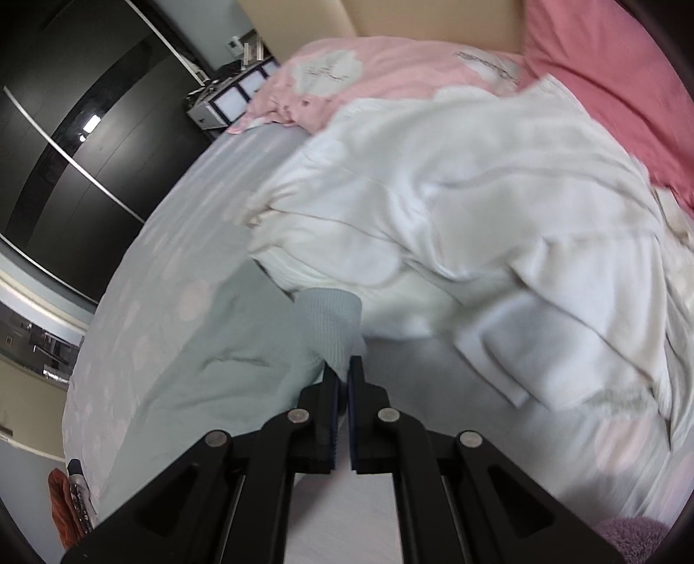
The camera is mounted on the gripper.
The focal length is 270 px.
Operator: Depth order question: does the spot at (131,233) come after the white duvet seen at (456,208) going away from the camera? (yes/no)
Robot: Yes
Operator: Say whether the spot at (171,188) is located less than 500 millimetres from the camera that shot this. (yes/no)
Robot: No
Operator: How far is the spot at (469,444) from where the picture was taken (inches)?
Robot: 2.4 inches
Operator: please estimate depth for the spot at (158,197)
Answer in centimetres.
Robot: 124.9 centimetres
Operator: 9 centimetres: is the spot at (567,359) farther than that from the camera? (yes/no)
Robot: Yes
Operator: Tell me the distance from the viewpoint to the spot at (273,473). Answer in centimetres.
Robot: 5.3 centimetres
